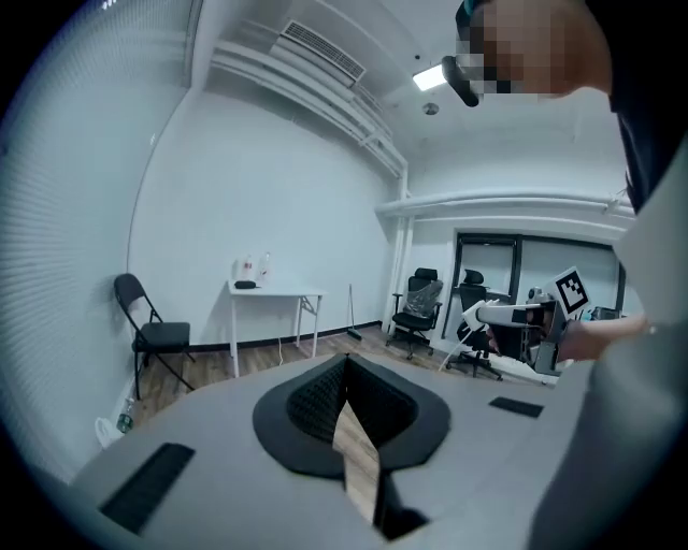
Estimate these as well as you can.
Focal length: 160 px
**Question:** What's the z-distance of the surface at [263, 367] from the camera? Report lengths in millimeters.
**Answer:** Looks like 1302 millimeters.

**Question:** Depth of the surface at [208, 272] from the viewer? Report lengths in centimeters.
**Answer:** About 123.3 centimeters.

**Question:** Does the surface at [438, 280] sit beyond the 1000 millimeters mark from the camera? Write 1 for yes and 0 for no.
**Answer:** 1

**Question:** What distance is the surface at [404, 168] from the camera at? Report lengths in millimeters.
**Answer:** The surface at [404, 168] sits about 2257 millimeters away.

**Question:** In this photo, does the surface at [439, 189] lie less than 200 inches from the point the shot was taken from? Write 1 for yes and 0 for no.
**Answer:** 1

